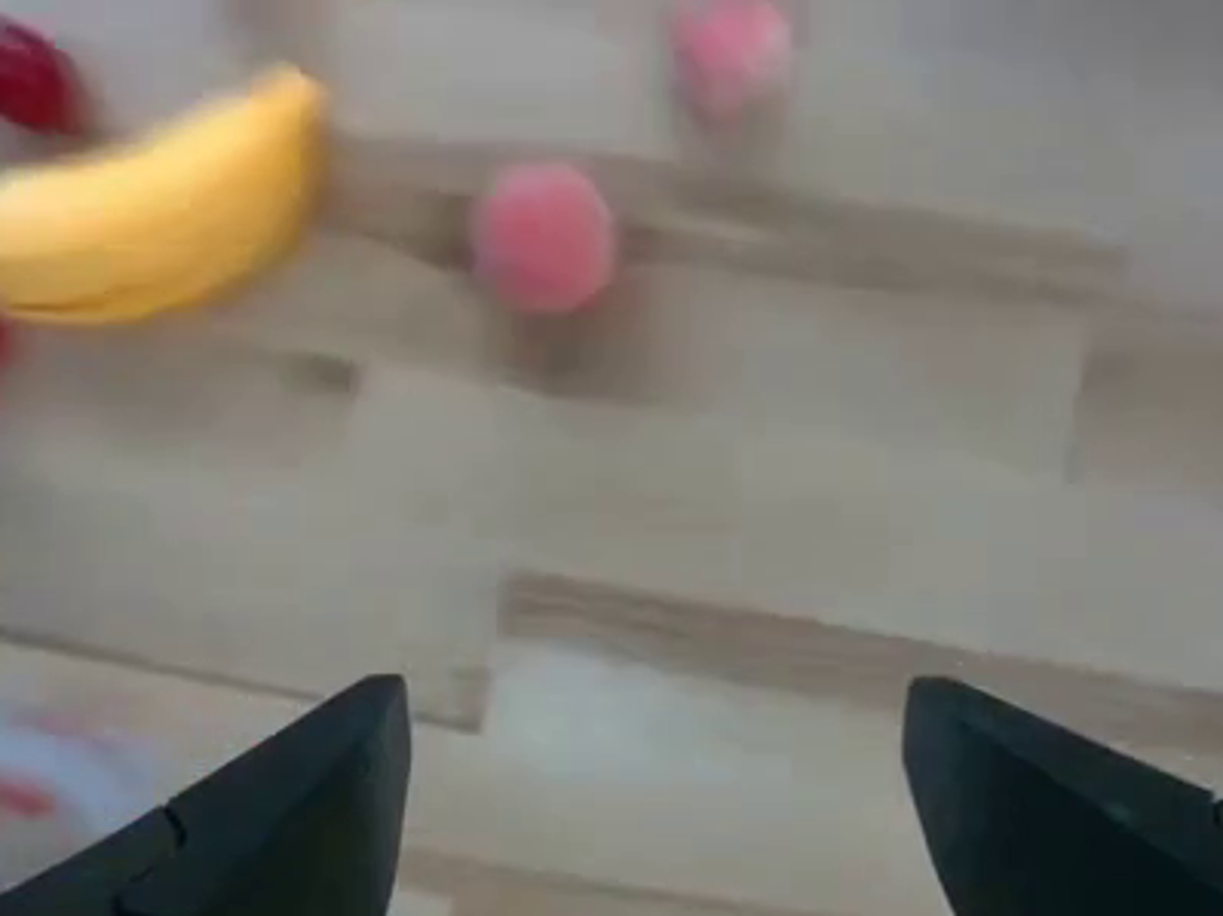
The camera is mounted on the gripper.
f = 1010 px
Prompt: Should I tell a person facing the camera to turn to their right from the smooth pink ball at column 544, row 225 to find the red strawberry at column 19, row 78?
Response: yes

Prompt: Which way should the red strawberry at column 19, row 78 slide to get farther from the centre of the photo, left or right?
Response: left

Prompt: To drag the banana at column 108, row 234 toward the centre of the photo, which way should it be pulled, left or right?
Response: right

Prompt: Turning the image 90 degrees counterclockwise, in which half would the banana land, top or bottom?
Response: bottom

